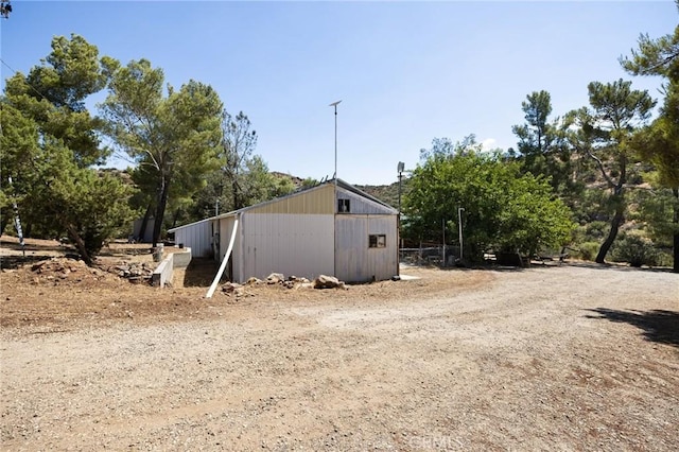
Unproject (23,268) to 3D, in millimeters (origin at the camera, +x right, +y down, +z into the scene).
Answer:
(-8504, 1158, 10320)

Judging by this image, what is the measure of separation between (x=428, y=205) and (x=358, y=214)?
31.5 ft

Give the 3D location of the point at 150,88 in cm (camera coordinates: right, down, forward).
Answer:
(-1013, -735, 2048)

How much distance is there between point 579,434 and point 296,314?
5.52 meters

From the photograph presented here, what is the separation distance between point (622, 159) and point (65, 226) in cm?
3057

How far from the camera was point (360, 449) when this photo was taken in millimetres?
3221

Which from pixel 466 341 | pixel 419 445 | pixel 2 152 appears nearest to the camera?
pixel 419 445

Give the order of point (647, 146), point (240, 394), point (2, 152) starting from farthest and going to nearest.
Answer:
point (2, 152) > point (647, 146) > point (240, 394)

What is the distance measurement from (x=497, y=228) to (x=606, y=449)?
1888cm

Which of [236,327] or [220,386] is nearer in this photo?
[220,386]

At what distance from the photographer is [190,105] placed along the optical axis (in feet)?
68.7

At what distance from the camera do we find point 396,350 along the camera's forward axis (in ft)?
19.1

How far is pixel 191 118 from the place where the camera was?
69.2 feet

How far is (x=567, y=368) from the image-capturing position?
17.2 feet

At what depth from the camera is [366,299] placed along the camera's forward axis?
10273mm

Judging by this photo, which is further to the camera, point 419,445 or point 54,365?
point 54,365

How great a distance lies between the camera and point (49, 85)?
58.2 feet

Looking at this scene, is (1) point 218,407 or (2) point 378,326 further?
(2) point 378,326

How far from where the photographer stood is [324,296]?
10.4 m

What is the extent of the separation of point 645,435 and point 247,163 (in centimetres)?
3067

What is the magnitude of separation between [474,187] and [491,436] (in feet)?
62.9

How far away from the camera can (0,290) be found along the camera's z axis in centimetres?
850

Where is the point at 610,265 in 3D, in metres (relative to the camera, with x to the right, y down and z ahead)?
(16.83, 2.47, 23.78)
